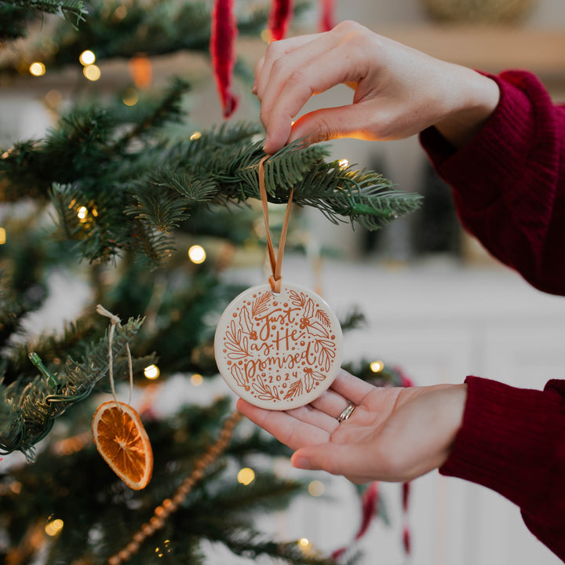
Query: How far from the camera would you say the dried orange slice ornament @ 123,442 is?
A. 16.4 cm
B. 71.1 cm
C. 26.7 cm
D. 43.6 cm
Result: D.
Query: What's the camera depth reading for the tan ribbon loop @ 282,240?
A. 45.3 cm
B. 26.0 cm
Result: A.
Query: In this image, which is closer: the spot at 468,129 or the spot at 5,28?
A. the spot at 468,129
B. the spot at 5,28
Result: B.
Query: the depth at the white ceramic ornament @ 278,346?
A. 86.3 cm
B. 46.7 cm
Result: B.
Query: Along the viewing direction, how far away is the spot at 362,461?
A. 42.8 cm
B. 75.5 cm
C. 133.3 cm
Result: A.
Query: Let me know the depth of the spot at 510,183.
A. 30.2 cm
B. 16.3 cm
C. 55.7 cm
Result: C.
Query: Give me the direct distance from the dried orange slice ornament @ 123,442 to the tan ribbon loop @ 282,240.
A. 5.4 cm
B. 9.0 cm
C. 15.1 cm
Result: C.
